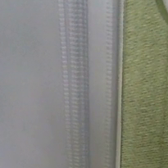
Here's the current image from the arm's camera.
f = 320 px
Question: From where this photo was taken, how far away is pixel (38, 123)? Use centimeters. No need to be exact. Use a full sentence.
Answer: The depth of pixel (38, 123) is 9 cm.

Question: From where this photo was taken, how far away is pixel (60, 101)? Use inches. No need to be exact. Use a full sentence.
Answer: Pixel (60, 101) lies at roughly 3 in from the camera.

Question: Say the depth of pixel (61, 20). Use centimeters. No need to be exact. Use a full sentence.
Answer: Pixel (61, 20) has a depth from the camera of 8 cm.

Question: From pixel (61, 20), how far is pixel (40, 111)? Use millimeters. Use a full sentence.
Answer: As the crow flies, pixel (61, 20) to pixel (40, 111) is 25 mm.

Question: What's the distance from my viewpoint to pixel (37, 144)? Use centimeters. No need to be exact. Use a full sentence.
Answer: The range from the camera to pixel (37, 144) is 9 cm.

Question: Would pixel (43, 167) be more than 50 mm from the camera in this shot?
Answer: yes

